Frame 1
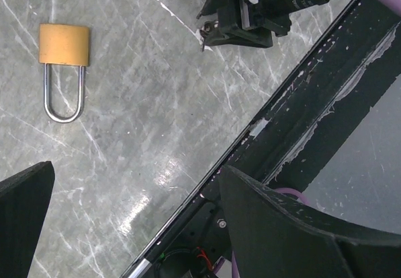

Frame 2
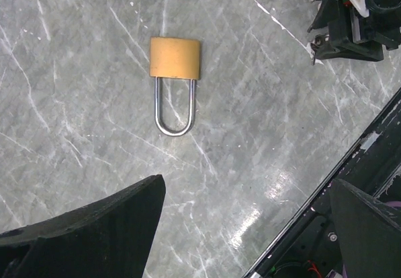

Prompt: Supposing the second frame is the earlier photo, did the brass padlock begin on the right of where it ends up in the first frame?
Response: yes

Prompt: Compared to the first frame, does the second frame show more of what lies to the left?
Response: yes

